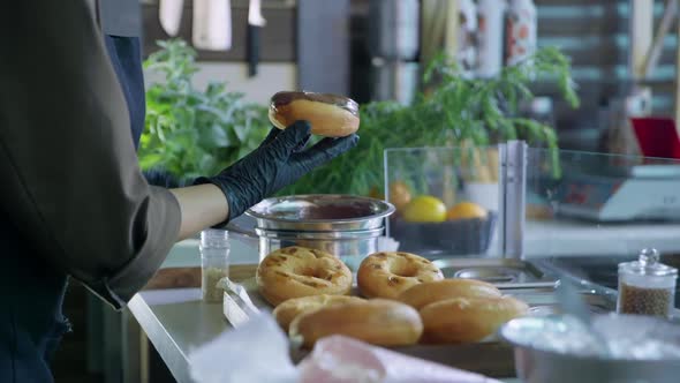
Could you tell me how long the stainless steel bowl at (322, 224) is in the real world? Approx. 0.14 m.
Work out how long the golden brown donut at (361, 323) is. Approx. 0.11 m.
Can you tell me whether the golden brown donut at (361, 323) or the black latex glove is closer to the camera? The golden brown donut.
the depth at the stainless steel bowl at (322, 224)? Approx. 1.58 m.
